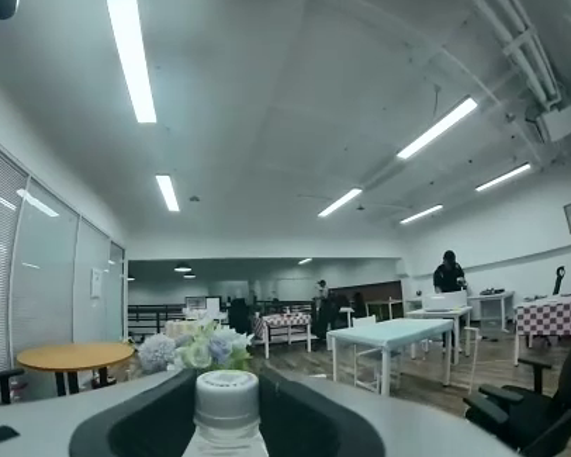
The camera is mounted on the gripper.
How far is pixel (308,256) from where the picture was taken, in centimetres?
565.7 cm from the camera.
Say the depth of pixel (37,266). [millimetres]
That's 1189 mm.
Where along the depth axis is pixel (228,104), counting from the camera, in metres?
I'd say 2.778 m.
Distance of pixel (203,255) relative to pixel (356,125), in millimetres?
Just about 4077 mm.
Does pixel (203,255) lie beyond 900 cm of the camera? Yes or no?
no
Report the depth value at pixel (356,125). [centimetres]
Depth: 349.2 cm.
